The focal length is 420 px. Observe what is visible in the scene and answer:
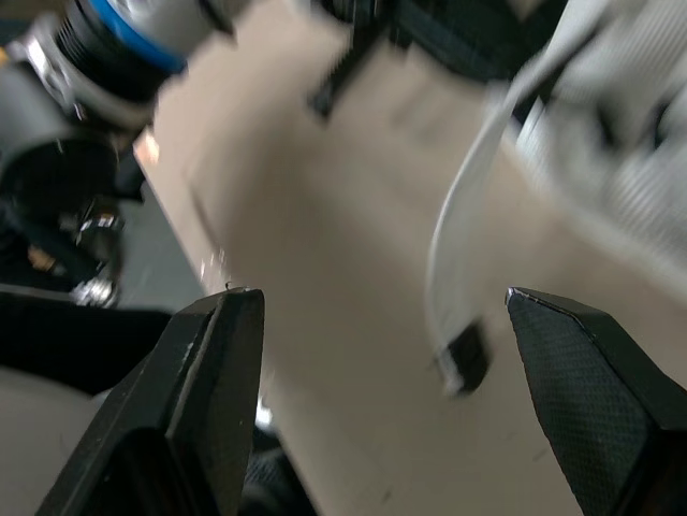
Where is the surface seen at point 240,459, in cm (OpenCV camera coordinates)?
(-1.8, 3.5, 7.3)

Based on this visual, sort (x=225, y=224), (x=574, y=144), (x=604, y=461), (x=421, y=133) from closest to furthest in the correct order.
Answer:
(x=604, y=461)
(x=574, y=144)
(x=421, y=133)
(x=225, y=224)

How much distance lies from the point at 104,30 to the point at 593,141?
22.0 centimetres

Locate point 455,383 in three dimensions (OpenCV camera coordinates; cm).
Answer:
(3.7, 4.1, 13.8)

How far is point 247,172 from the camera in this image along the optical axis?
28.4 centimetres

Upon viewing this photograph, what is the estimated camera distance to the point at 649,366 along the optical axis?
0.211ft

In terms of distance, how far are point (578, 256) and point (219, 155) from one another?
10.41 inches

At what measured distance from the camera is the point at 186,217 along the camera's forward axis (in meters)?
0.311

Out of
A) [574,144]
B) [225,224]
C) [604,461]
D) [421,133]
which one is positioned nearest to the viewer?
[604,461]

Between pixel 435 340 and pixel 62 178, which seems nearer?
pixel 435 340

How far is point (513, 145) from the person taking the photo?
15.4 centimetres

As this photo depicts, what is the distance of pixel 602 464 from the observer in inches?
2.56

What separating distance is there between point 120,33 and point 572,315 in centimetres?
22.9

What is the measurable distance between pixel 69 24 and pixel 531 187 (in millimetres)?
230

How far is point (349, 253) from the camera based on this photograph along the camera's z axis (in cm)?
19.6

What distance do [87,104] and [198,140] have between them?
0.134 meters

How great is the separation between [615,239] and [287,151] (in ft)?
0.622

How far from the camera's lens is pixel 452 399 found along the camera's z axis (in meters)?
0.137

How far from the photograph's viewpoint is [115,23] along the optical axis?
0.652 ft

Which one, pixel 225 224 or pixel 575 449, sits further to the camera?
pixel 225 224

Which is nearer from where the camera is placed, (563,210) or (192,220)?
(563,210)

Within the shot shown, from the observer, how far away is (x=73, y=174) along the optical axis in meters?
0.237

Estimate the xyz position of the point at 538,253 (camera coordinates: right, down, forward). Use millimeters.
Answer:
(66, -2, 140)
